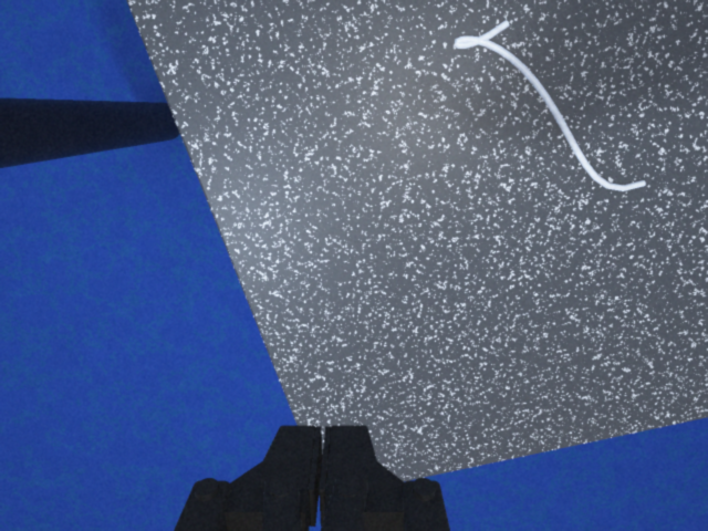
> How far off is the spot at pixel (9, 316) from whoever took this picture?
About 129.9 cm.
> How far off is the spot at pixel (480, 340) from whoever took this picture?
About 35.8 cm.
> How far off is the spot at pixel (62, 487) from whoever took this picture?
About 150.9 cm.
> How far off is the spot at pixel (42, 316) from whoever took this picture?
About 129.7 cm.
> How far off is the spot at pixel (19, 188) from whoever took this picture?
About 117.3 cm.
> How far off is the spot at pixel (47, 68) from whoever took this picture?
About 107.5 cm.
